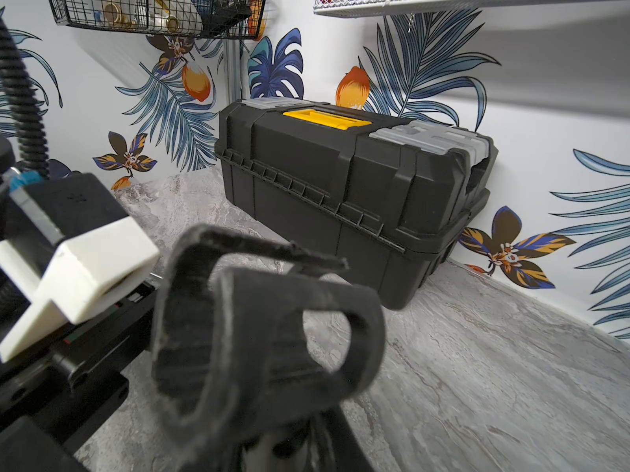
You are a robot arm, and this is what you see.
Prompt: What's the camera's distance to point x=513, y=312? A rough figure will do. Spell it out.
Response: Three hundred ninety-one millimetres.

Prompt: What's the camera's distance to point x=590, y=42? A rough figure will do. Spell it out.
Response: Three hundred twenty-four millimetres.

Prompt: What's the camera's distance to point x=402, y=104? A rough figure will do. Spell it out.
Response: Four hundred sixty-nine millimetres.

